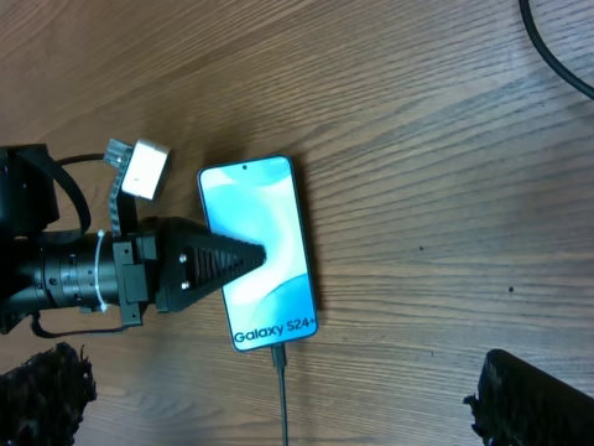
> How far must you still advance to be level with the phone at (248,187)?
24.2 cm
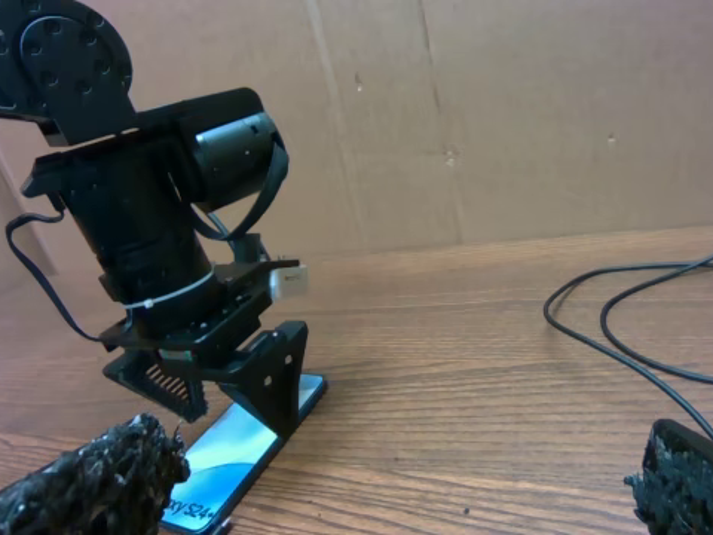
> How far must you still advance to be level with the phone?
20.5 cm
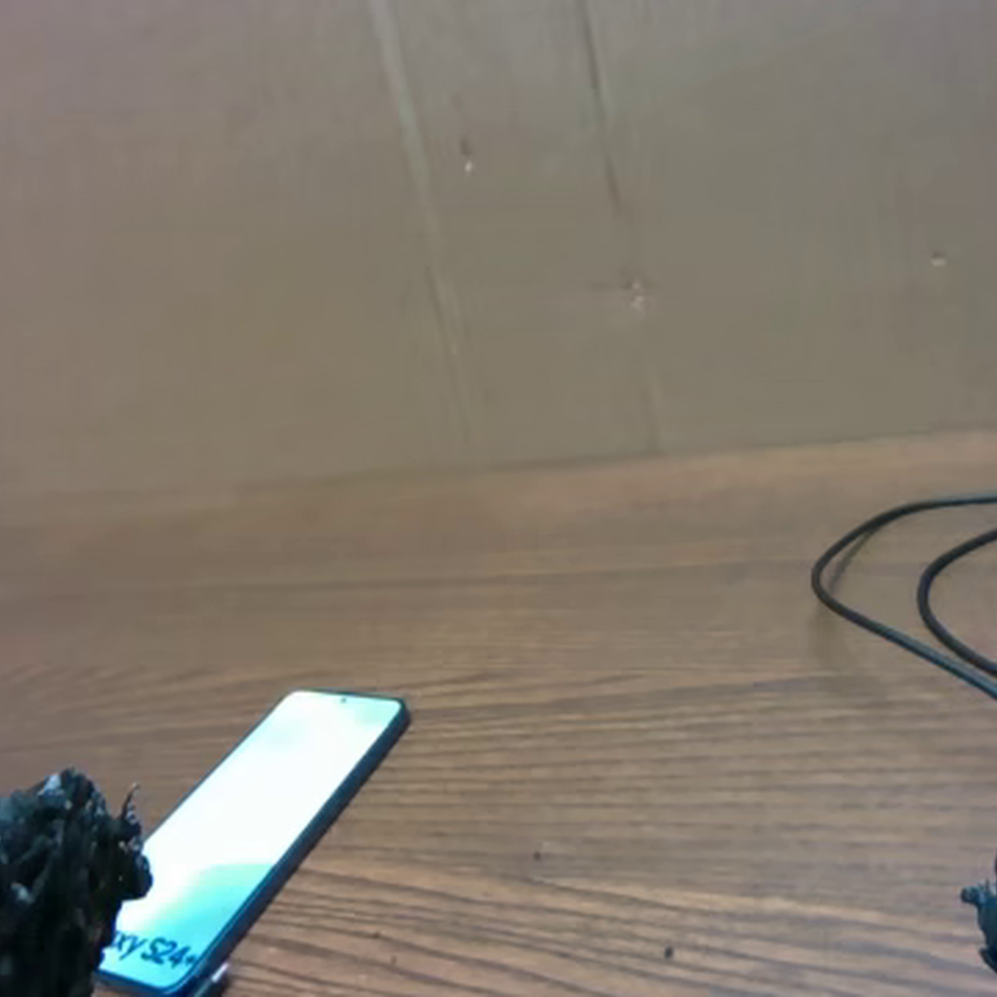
> How far must you still advance to be level with the phone?
20.1 cm
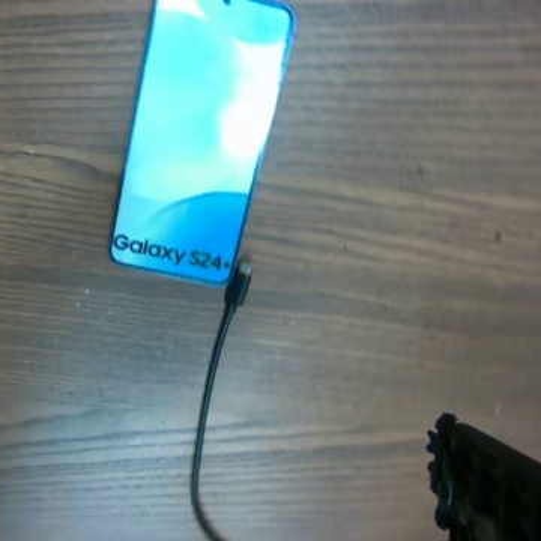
> How far must you still advance to be level with the phone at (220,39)?
21.5 cm
